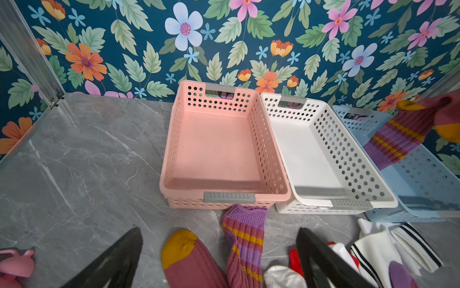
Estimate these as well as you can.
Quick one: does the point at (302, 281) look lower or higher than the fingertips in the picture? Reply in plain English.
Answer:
In the picture, the point at (302, 281) appears lower than the fingertips.
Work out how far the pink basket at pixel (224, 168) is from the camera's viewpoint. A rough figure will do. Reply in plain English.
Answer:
About 14 inches.
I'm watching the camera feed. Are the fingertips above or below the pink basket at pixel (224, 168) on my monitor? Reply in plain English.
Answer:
The fingertips appear below the pink basket at pixel (224, 168) in the image.
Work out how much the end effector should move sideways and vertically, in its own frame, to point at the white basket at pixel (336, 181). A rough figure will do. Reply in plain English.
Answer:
It's 11 inches right and 7 inches down in the gripper's frame.
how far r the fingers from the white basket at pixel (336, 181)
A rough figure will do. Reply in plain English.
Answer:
17 inches, roughly.
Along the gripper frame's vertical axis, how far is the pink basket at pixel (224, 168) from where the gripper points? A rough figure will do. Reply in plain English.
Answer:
In gripper coordinates, the vertical correction needed to align with the pink basket at pixel (224, 168) is 5 inches down.
